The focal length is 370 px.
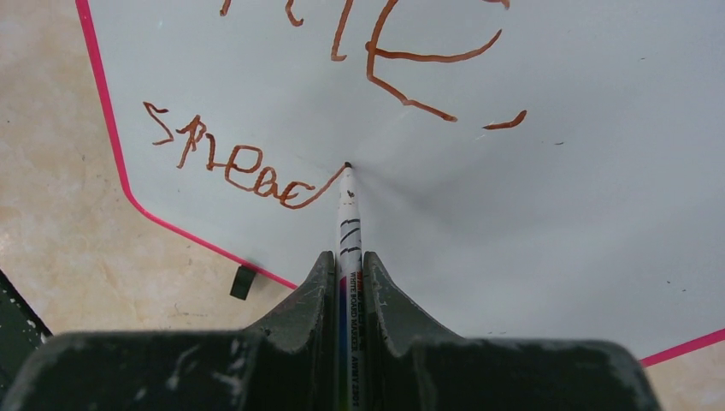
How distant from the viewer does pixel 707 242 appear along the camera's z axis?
15.3 centimetres

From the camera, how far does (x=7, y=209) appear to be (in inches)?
11.72

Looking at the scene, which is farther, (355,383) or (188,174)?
(188,174)

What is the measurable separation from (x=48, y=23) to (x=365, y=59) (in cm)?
31.4

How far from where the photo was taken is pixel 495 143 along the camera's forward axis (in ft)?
0.499

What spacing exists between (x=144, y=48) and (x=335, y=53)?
98 millimetres

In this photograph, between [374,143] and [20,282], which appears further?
[20,282]

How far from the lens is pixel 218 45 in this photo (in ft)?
0.528

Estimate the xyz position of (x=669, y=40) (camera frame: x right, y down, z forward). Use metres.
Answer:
(0.094, -0.051, 0.112)

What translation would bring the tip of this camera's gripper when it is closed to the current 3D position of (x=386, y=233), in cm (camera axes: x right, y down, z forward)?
(1.7, -0.6, 6.1)

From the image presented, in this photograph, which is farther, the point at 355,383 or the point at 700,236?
the point at 700,236

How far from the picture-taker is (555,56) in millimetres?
124

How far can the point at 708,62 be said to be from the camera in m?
0.114

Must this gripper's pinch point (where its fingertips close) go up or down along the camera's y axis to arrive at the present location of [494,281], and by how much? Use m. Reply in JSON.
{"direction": "down", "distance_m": 0.021}

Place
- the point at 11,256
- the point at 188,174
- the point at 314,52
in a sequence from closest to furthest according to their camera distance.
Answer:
the point at 314,52
the point at 188,174
the point at 11,256

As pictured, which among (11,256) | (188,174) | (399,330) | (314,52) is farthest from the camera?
(11,256)

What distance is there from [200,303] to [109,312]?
7.5 cm

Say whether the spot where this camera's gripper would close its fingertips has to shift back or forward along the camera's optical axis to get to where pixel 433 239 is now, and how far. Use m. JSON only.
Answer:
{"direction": "forward", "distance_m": 0.052}

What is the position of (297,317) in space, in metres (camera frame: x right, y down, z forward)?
(-0.014, 0.024, 0.081)

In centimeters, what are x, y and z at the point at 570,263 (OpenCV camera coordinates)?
(10.3, 2.7, 18.3)

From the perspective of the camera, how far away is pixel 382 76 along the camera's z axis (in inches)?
5.81

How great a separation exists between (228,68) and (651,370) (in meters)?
0.405

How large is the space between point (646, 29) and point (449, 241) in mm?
120

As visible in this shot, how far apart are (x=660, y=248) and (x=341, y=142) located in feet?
0.495

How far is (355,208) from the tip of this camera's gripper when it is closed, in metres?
0.021

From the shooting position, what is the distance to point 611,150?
14.0 centimetres

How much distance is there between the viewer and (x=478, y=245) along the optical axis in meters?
0.194
